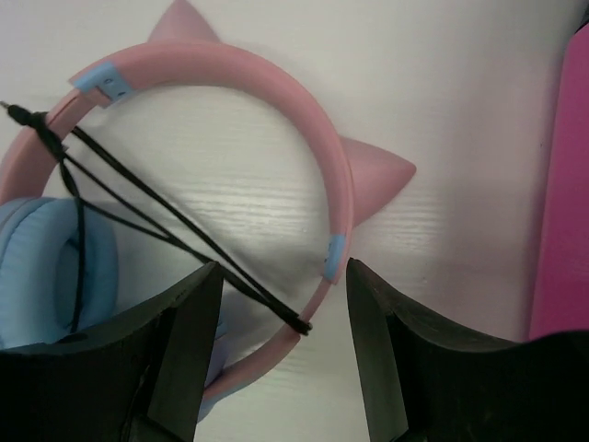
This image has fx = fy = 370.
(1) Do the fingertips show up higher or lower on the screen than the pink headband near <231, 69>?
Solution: lower
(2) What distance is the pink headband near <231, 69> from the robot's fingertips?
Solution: ~11.3 centimetres
